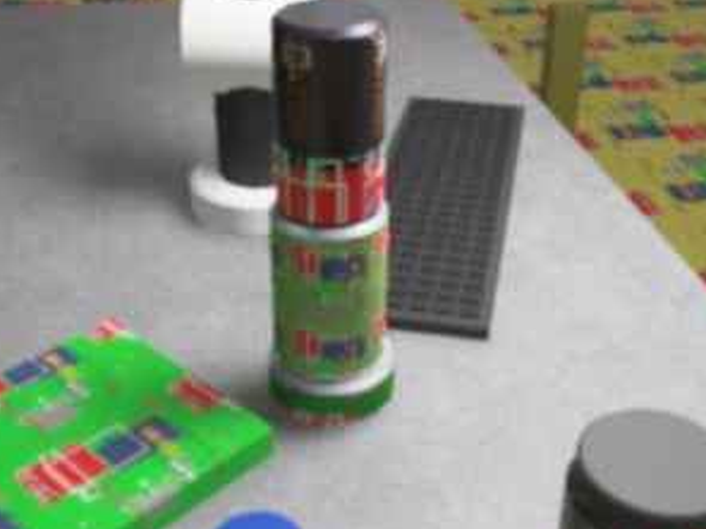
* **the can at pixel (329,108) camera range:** 21.8 inches
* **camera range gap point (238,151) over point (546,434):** 7.9 inches
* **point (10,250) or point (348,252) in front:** point (348,252)
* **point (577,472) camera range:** 18.5 inches
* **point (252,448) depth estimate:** 24.7 inches
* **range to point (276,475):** 24.8 inches
